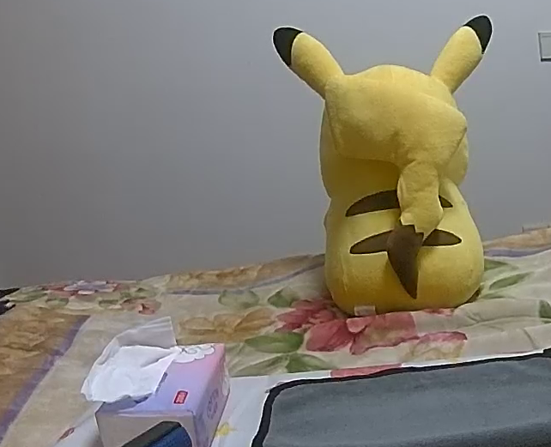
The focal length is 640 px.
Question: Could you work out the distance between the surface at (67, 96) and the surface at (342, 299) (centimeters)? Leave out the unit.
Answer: 136

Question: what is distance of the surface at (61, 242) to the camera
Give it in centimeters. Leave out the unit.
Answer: 201

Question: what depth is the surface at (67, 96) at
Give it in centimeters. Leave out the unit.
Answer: 192

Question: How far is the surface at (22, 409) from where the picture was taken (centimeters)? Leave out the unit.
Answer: 68

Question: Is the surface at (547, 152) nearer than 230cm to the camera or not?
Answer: yes

